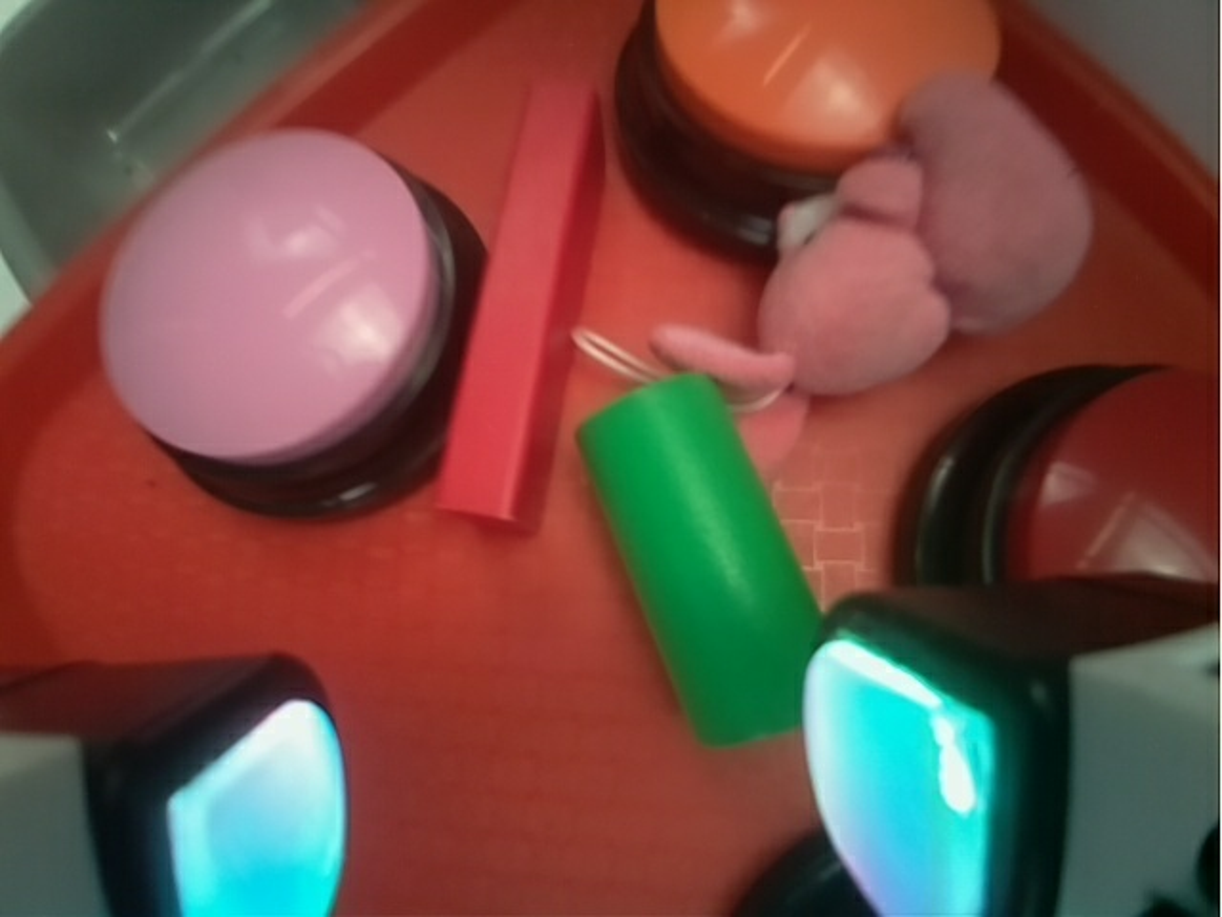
(1) Quick one: is the cylinder under 1.4 centimetres wide? Write 1 for yes and 0 for no.
Solution: 0
(2) Along whichever side is longest, how long is the cylinder (cm)? No need to be exact. Just the number.
Solution: 6
